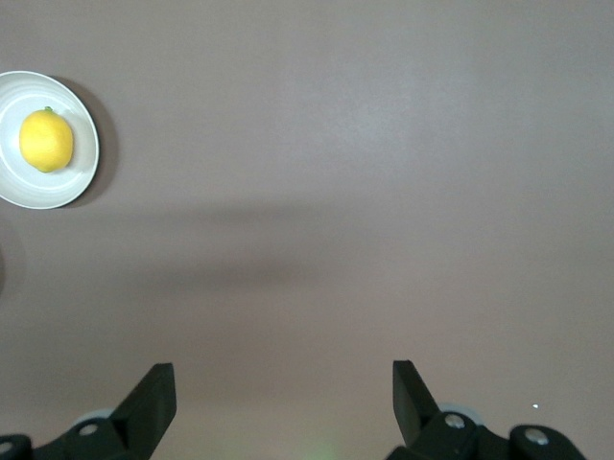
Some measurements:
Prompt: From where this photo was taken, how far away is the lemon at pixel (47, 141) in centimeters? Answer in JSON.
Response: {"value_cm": 51.3}

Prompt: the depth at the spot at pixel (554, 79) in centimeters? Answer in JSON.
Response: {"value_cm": 53.5}

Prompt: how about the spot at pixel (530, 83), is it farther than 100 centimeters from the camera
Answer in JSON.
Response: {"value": false}

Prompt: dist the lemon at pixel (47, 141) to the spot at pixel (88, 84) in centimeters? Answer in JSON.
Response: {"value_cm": 10.7}

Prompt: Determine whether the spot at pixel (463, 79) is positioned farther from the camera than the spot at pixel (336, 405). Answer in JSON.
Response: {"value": false}

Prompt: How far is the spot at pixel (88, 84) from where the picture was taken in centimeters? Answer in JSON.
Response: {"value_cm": 55.1}

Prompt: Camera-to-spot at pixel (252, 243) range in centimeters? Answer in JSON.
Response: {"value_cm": 59.2}

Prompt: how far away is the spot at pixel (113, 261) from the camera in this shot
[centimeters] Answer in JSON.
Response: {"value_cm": 60.3}

